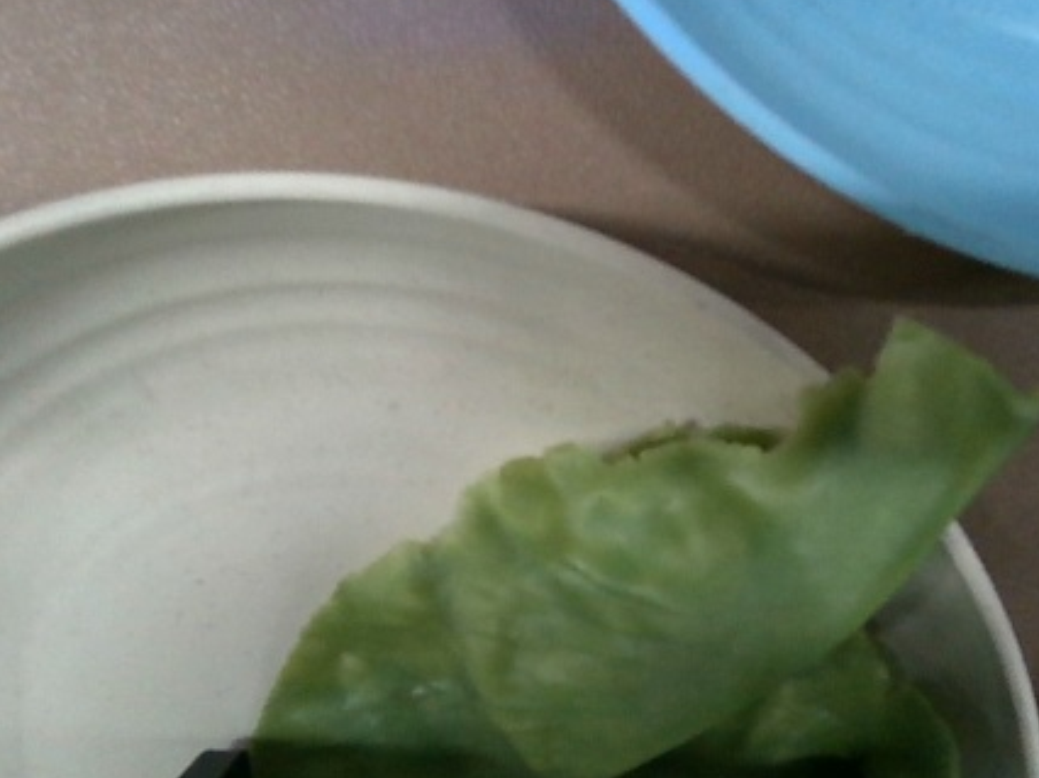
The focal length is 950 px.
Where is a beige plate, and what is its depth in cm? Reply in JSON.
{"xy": [71, 535], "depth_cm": 13.5}
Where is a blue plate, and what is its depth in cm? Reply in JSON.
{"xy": [1023, 45], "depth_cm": 11.8}
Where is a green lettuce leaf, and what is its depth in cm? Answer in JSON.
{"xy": [608, 657], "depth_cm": 12.4}
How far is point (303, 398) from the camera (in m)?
0.130
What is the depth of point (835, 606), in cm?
11.6
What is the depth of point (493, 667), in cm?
12.8
